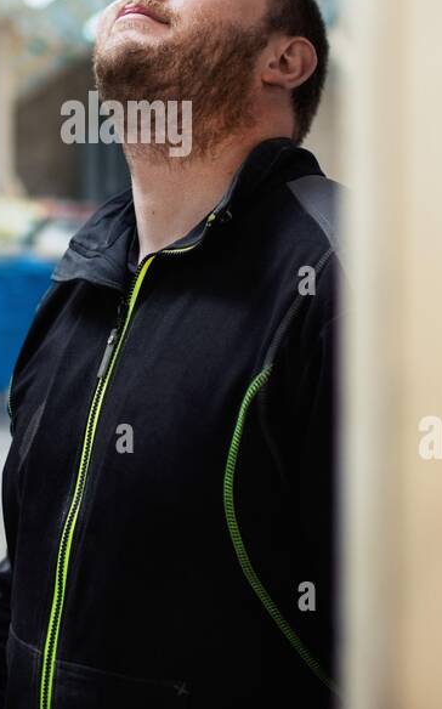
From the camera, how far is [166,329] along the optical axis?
3.27ft

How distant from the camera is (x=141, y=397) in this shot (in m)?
0.98

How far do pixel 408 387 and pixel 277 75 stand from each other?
660 millimetres

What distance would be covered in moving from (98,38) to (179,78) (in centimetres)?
8

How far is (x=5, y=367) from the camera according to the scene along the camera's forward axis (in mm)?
4555

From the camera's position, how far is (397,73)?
20.0 inches

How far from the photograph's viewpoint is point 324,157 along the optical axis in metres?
3.90

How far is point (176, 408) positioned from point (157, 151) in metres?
0.24

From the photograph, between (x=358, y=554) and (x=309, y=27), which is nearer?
(x=358, y=554)

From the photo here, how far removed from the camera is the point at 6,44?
34.7 ft

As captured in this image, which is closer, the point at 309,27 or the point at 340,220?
the point at 340,220

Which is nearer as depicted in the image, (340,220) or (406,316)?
(406,316)

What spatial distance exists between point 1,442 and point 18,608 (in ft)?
12.7

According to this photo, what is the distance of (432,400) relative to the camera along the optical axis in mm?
516

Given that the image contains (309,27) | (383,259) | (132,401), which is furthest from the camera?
(309,27)

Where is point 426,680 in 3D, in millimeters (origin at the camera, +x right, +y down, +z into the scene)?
(85, 134, 521)

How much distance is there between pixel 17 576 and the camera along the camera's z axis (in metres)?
1.06

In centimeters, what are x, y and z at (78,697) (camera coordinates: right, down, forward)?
(-12, 27, 98)

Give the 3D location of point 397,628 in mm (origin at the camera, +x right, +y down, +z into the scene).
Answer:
(73, 113, 521)

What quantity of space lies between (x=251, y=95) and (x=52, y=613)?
1.62 ft

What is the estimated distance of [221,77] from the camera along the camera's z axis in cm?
107

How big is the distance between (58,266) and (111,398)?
0.18 meters

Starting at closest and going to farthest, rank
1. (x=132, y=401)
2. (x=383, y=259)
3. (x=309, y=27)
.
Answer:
(x=383, y=259), (x=132, y=401), (x=309, y=27)
